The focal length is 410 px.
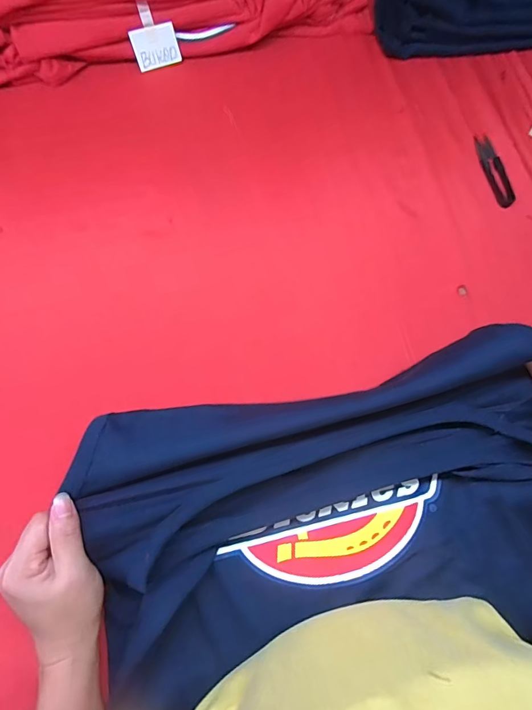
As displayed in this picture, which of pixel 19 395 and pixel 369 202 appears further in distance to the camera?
pixel 369 202

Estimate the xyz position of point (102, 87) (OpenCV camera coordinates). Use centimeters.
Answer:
(-20.4, -33.3, 51.2)

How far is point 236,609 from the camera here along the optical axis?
35.1 centimetres

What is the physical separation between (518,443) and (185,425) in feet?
0.954

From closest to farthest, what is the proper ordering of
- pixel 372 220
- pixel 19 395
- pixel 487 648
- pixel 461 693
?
pixel 461 693, pixel 487 648, pixel 19 395, pixel 372 220

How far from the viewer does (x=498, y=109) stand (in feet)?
1.691

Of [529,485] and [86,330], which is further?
[86,330]

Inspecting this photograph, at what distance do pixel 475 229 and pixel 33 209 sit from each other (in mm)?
497

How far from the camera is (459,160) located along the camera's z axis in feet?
1.602

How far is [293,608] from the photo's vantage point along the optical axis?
0.354m

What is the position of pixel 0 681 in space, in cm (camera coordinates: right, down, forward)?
(-21.4, 26.4, 33.2)

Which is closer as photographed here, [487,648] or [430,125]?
[487,648]

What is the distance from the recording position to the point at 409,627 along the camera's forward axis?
273 millimetres

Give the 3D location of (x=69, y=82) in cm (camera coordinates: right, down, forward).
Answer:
(-24.1, -33.4, 50.4)

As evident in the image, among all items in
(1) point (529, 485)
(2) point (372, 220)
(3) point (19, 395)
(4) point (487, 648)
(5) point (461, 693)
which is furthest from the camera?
(2) point (372, 220)

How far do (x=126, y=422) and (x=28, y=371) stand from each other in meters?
0.152

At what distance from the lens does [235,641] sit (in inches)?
13.58

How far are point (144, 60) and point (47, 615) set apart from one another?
0.591 metres

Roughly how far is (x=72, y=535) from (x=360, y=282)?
34.8 centimetres

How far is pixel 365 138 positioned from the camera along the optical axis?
497 mm

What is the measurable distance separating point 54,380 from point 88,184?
0.756 feet

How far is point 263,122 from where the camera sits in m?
0.498

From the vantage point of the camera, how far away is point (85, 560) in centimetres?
30.9
